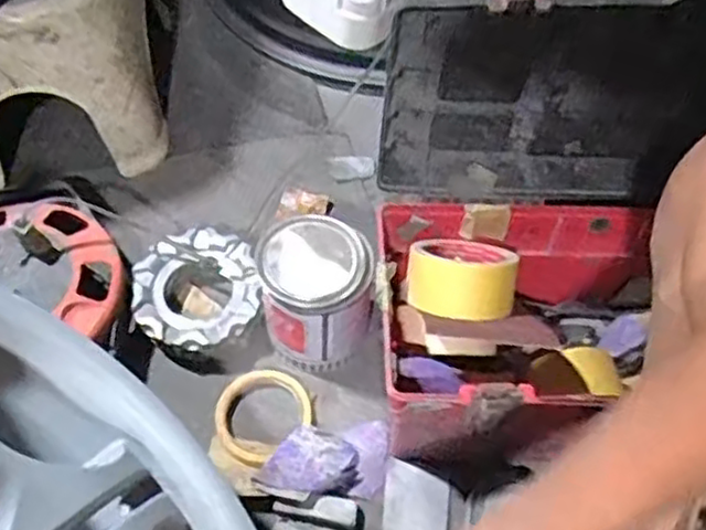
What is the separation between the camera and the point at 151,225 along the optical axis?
84.7cm

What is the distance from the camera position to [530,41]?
22.69 inches

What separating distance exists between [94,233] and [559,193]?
44.5 centimetres

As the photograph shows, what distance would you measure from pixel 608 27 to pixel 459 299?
0.238 m

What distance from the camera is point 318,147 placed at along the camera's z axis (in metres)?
0.915

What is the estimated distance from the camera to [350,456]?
2.356ft

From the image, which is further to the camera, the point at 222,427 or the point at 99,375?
the point at 222,427

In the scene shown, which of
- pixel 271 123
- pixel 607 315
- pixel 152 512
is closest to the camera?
pixel 152 512

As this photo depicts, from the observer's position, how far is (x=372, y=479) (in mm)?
716

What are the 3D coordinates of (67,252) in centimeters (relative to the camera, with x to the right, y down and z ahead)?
(-27.4, -1.2, 73.5)

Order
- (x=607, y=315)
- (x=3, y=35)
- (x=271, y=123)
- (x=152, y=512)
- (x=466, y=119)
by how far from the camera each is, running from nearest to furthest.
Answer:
(x=152, y=512) → (x=466, y=119) → (x=3, y=35) → (x=607, y=315) → (x=271, y=123)

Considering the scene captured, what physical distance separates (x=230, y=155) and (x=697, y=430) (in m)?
0.644

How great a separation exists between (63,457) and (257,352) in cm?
25.4

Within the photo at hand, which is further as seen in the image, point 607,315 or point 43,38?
point 607,315

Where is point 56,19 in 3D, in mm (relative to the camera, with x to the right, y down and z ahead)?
(-277, -230, 722)

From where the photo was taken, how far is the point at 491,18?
55.2cm

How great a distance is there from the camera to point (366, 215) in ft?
2.888

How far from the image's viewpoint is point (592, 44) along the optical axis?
58.0 centimetres

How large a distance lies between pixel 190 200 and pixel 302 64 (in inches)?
8.99

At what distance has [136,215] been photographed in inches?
33.53

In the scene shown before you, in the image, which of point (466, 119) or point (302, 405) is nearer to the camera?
point (466, 119)

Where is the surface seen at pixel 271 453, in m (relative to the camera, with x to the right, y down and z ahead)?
(-0.076, 0.177, 0.721)

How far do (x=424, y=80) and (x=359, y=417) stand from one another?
12.97 inches
